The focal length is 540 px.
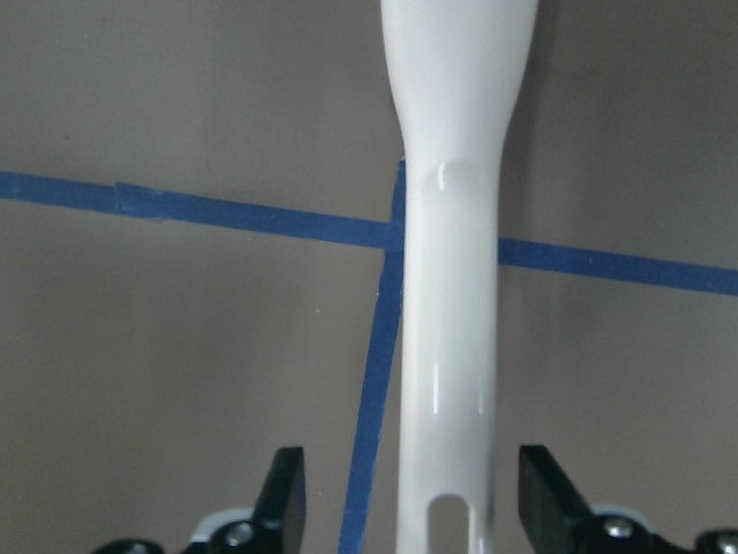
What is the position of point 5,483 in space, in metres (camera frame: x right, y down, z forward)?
(-0.152, 0.086, 0.225)

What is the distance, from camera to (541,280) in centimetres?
19.9

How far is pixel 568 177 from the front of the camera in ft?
0.618

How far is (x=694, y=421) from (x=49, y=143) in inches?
10.45

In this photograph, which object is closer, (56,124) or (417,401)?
(417,401)

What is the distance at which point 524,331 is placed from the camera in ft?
0.672

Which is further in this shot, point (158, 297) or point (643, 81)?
point (158, 297)

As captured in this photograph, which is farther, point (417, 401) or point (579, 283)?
point (579, 283)

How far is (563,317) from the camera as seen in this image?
0.667ft

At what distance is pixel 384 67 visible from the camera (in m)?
0.178

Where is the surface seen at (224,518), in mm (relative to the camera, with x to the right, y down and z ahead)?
(-61, 102, 228)

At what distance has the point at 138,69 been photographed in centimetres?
17.9

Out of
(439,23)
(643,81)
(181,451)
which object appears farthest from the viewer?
(181,451)

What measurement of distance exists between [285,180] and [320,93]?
0.032m

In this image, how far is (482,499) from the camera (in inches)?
5.52

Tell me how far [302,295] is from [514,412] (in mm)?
96

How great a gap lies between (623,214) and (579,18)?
0.069 meters

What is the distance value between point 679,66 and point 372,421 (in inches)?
6.63

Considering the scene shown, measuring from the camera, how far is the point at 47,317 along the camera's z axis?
20.4cm

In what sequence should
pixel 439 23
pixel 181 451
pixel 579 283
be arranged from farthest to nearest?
pixel 181 451, pixel 579 283, pixel 439 23

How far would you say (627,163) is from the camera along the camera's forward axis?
187 millimetres

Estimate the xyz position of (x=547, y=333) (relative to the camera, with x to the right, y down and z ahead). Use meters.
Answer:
(0.069, 0.022, 0.205)

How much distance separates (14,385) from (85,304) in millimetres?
47
